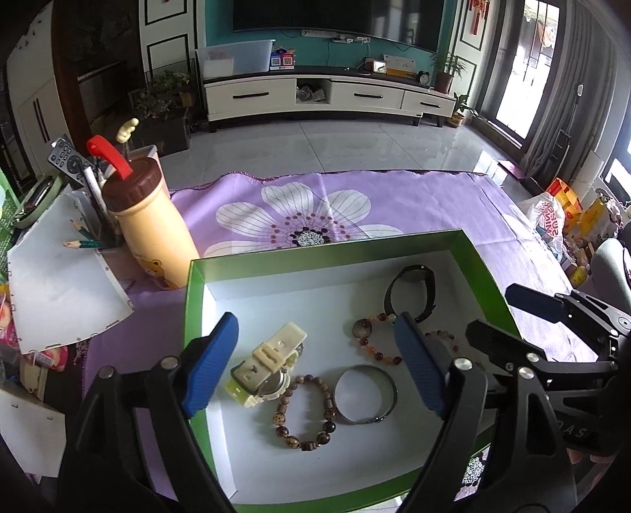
1. So how far away from us is the brown cap at pixel (137,183) in this picture?
~0.153 m.
2. which of the cream watch at pixel (267,366) and the green box at pixel (195,300) does the camera see from farther away
The green box.
3. depth of the purple flowered cloth at pixel (355,205)
~0.356 m.
